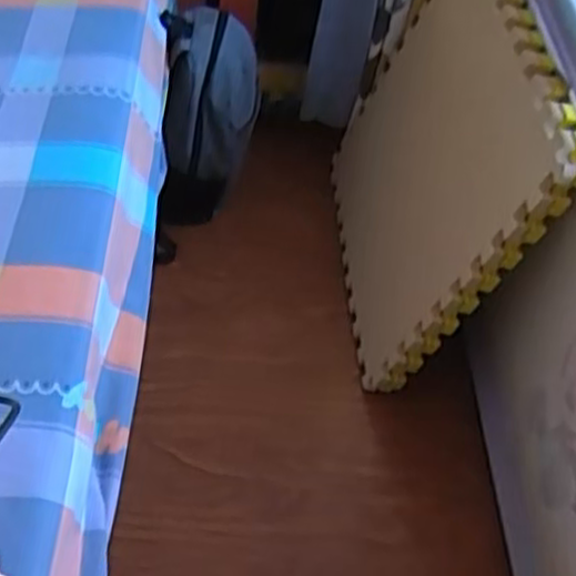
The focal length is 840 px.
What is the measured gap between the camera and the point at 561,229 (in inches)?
49.74

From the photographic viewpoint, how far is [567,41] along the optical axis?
1.22 meters

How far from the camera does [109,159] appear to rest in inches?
46.89

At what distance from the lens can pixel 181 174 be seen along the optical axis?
1.74 m

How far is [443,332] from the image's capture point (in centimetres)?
144.5

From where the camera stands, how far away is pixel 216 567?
1.36m

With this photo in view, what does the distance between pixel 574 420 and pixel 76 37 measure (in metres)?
0.96

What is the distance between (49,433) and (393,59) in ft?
3.73

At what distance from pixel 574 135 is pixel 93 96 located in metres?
0.70

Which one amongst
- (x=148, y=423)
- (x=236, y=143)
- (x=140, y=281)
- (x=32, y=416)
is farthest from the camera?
(x=236, y=143)

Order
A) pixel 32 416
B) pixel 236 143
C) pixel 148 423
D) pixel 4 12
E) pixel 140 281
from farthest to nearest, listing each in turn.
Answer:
pixel 236 143 > pixel 148 423 > pixel 4 12 > pixel 140 281 > pixel 32 416

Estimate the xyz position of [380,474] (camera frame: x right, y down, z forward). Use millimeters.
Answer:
(151, 314, 1492)

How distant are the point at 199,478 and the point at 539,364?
0.57m

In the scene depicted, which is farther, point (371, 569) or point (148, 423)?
point (148, 423)

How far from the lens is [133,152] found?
1.23 meters

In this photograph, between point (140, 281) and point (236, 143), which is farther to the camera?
point (236, 143)

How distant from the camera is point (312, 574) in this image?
135.6 cm

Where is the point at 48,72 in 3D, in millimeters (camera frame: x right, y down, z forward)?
(-388, -349, 1308)

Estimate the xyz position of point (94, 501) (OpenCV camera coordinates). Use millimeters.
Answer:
(-225, 247, 980)

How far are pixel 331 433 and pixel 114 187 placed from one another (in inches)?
24.67

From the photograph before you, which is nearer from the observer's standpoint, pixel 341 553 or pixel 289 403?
pixel 341 553

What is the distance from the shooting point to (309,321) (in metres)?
1.72

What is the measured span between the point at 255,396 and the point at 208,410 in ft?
0.30
